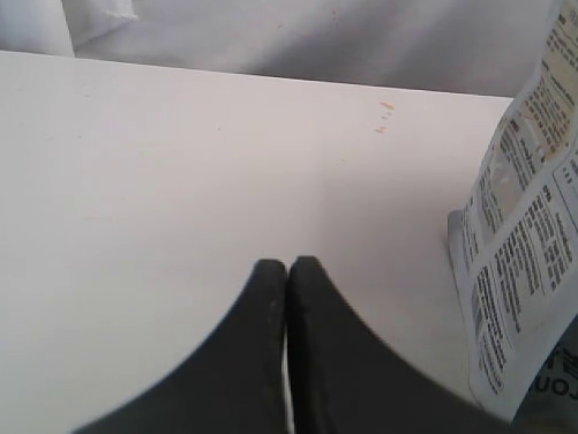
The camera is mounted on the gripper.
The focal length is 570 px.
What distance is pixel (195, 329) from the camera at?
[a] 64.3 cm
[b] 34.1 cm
b
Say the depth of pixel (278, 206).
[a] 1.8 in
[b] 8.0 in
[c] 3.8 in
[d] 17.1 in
d
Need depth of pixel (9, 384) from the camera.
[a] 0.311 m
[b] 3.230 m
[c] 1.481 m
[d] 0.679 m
a
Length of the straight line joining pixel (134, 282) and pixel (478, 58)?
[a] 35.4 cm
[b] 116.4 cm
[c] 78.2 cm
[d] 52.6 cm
d
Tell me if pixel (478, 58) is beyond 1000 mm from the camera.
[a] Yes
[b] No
b
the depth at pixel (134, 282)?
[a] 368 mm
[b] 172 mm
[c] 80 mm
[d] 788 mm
a
